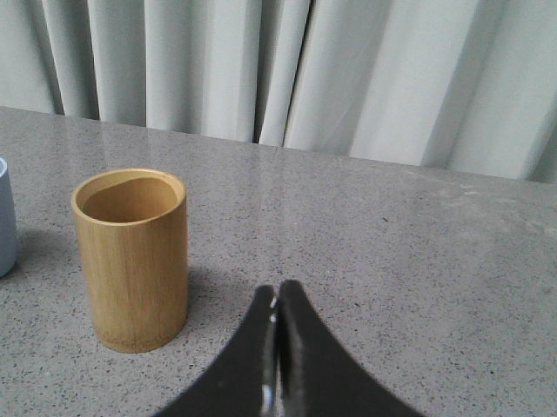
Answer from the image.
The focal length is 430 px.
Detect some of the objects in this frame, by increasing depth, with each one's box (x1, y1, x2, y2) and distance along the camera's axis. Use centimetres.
brown cylindrical cup: [71, 169, 187, 353]; 28.5 cm
white curtain: [0, 0, 557, 182]; 66.8 cm

